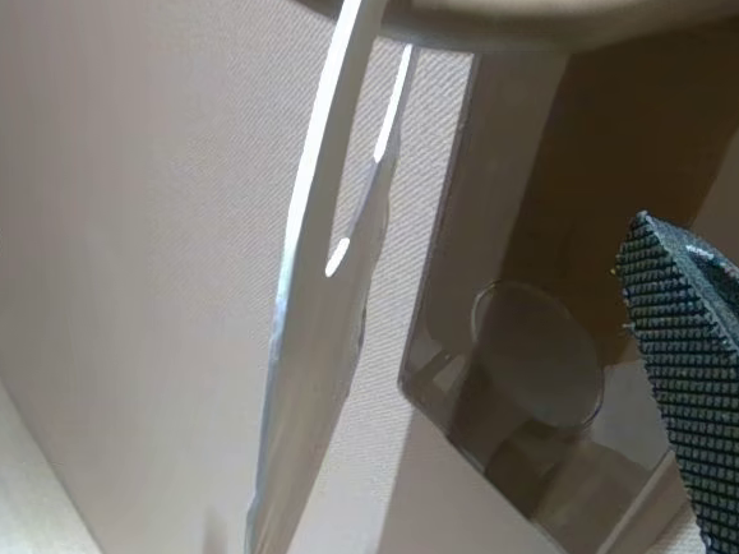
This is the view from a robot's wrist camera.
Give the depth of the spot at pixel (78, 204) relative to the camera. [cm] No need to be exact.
48cm from the camera.
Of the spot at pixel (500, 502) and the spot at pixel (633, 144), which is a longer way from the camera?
The spot at pixel (500, 502), I'd say.
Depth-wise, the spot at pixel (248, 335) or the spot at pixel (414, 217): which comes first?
It looks like the spot at pixel (414, 217) is nearer.
